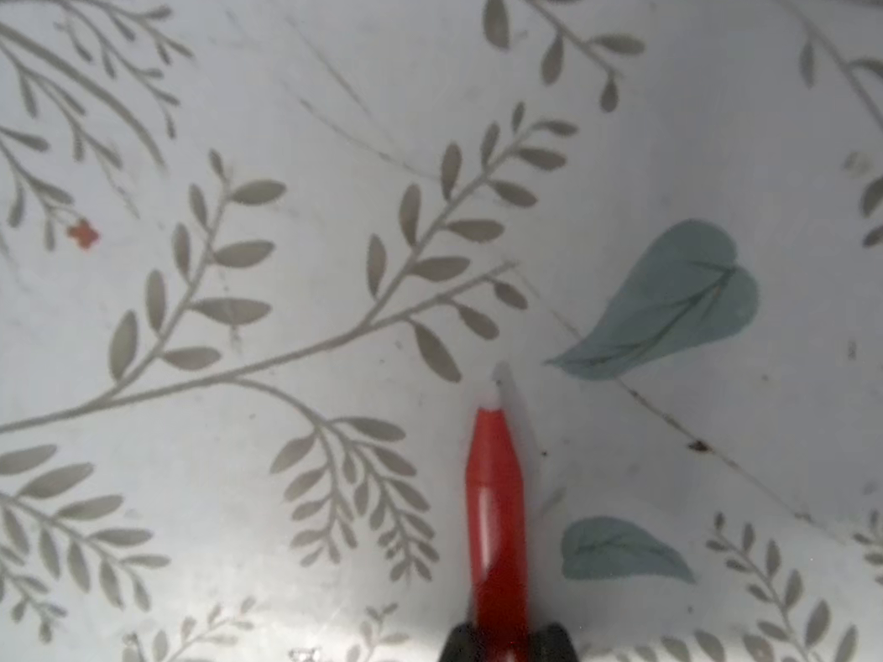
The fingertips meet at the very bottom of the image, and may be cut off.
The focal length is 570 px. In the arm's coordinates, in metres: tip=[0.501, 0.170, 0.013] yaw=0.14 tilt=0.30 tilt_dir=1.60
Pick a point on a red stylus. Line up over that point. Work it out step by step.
Red stylus: at (498, 550)
Spot straight below the gripper: (518, 659)
Error right in the image ≈ -0.003 m
Error up in the image ≈ 0.020 m
Image right, in the arm's axes = (cos(yaw), sin(yaw)) = (cos(0.14), sin(0.14)) = (0.990, 0.140)
Image up, in the arm's axes = (-sin(yaw), cos(yaw)) = (-0.140, 0.990)
Move = error right * image right + error up * image up = -0.003 * (0.990, 0.140) + 0.020 * (-0.140, 0.990) = (-0.006, 0.019) m
Goal = tip + move = (0.501, 0.170) + (-0.006, 0.019) = (0.495, 0.189) m
Distance to move = sqrt((-0.006)^2 + 0.019^2) = 0.01992 m
Lined up to begin with (within 0.02 m)? 0.01992 < 0.02, so yes
